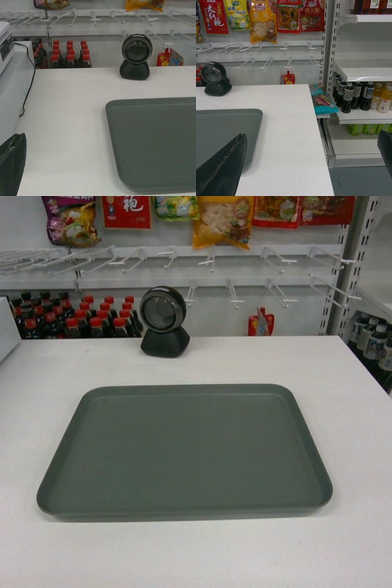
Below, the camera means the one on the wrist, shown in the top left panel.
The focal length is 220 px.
distance from camera to the point at (125, 135)? -> The camera's distance to the point at (125, 135) comes out to 458 mm.
Find the depth of the point at (136, 79). -> The image puts the point at (136, 79) at a depth of 675 mm.
How far is the point at (156, 115) from me, looking through this camera? -> The point at (156, 115) has a depth from the camera of 521 mm.
Determine whether the point at (76, 95) is located at a distance greater than 300 mm from the camera. -> yep
The point at (100, 83) vs the point at (70, 149): is the first one nearer the camera? -> nope
Give me the depth of the point at (25, 129). -> Along the camera's viewing axis, the point at (25, 129) is 472 mm out.
Estimate how far the point at (125, 135) lies from the point at (100, 83) in the physical scene. -> Going straight from the point at (100, 83) to the point at (125, 135) covers 239 mm.
